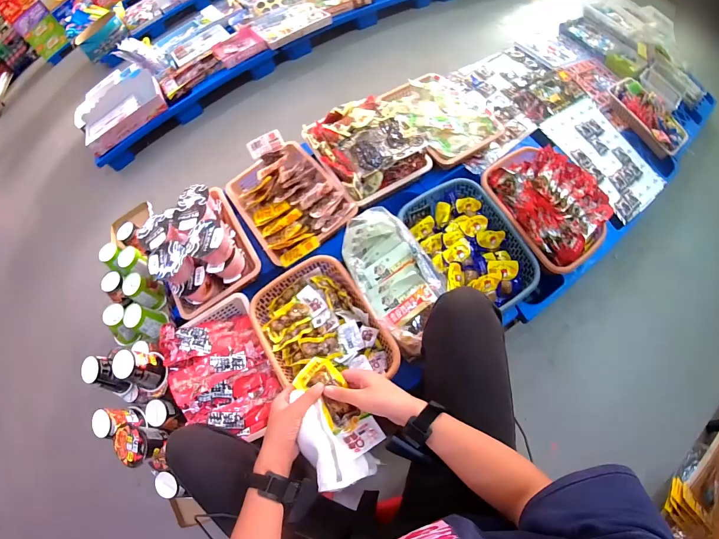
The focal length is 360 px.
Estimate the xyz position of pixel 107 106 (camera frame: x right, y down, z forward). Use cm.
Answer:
(-112.3, -78.9, 125.6)

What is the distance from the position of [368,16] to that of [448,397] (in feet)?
5.820

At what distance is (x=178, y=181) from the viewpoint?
1.274 metres

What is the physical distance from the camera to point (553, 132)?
103.5 centimetres

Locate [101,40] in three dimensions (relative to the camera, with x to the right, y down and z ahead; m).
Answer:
(-1.742, -1.719, 1.730)

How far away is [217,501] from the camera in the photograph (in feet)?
1.429

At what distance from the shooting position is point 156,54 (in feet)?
4.361

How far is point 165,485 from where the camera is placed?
636 millimetres

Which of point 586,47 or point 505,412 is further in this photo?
point 586,47

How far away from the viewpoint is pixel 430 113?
96.9 centimetres

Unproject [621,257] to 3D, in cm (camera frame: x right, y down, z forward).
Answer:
(85.8, -4.6, 94.9)

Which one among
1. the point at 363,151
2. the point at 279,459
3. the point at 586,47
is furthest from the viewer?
the point at 586,47

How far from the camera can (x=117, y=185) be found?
1354 mm

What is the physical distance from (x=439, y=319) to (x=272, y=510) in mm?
357

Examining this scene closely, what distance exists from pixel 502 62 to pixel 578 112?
14.04 inches

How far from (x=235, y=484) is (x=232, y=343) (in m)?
0.414

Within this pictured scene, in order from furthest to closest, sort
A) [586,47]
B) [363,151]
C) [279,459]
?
[586,47] → [363,151] → [279,459]

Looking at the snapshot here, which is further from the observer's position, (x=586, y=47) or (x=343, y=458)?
(x=586, y=47)

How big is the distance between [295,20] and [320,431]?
162.7 cm

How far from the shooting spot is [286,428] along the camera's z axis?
0.442m

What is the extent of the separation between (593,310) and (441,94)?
794 mm

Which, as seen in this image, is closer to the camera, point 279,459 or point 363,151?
point 279,459

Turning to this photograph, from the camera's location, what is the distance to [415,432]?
1.437 ft
